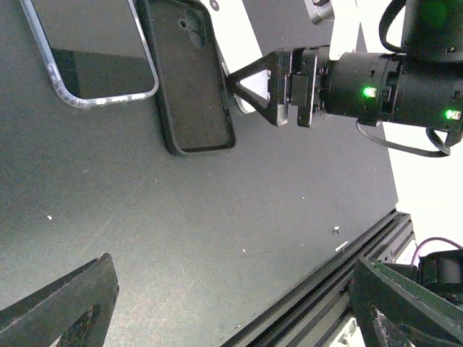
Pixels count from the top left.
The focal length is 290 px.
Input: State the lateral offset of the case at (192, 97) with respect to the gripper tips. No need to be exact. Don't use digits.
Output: left by four centimetres
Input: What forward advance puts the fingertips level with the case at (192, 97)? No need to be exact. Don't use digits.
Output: twenty centimetres
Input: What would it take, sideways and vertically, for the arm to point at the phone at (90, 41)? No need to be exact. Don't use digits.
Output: left by ten centimetres / up by seven centimetres
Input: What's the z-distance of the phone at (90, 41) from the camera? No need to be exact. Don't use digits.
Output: twenty centimetres
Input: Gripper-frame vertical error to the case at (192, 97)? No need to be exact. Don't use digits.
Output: up by two centimetres
